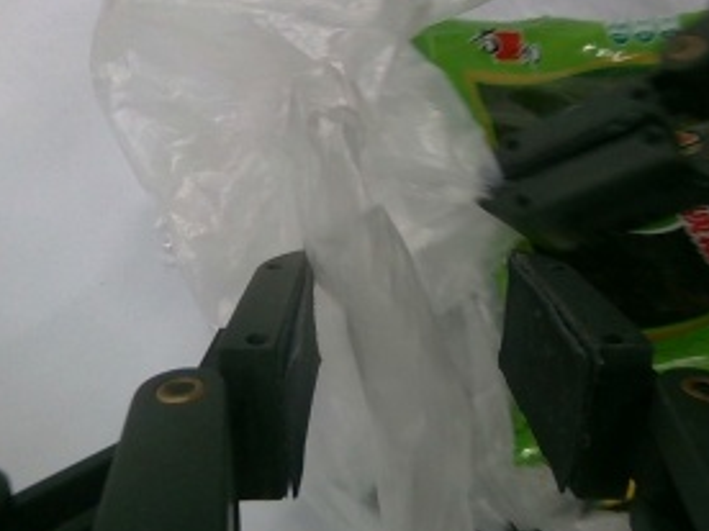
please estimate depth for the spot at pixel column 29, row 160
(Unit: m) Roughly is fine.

0.17 meters.

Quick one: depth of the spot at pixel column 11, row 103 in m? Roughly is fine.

0.18 meters.

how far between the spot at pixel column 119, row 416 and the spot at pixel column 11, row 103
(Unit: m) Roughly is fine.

0.11 meters.

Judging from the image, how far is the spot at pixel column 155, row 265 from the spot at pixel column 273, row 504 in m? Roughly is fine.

0.08 meters.

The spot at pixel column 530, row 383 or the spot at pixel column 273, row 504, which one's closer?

The spot at pixel column 530, row 383.

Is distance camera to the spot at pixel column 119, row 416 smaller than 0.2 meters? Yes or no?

Yes.

